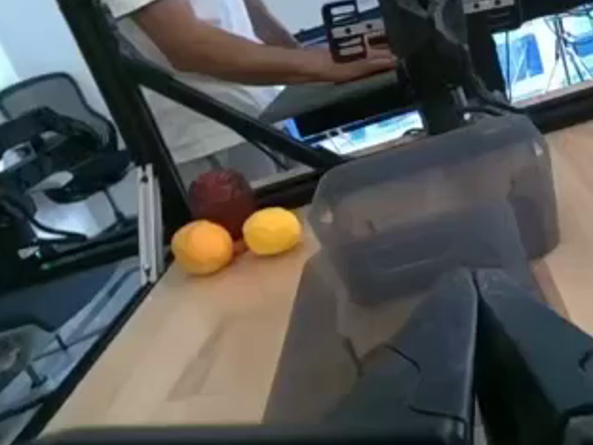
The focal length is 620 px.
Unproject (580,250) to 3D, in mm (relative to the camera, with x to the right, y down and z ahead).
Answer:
(216, 22, 442)

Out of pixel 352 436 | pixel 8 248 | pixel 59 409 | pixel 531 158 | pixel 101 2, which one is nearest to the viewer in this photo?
pixel 352 436

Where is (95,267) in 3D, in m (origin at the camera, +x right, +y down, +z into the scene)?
(-0.254, 0.056, 0.879)

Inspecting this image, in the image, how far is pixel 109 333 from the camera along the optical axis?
0.649 metres

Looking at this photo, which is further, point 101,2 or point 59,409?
point 101,2

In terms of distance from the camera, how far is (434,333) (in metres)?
0.078

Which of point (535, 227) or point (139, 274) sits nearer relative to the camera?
point (535, 227)

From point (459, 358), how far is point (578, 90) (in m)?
0.767

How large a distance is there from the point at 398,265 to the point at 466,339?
1.164ft

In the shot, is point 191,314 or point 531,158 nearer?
point 531,158

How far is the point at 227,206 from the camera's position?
71.0 cm

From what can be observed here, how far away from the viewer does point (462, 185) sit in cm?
43.6

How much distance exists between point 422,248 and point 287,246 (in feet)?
0.853

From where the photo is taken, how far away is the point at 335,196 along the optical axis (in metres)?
0.457

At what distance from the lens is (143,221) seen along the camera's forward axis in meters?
0.772

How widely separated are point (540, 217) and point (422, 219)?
10.5 centimetres

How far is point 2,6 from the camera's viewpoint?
11.436ft

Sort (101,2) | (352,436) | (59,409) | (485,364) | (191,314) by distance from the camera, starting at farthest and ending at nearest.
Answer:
(101,2)
(191,314)
(59,409)
(485,364)
(352,436)

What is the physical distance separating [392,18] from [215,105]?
11.58 inches

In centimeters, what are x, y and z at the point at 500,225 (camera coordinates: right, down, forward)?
(13.5, 0.2, 39.3)

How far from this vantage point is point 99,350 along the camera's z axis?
620 millimetres

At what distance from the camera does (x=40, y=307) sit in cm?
185.0

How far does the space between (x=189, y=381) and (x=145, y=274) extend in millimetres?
259
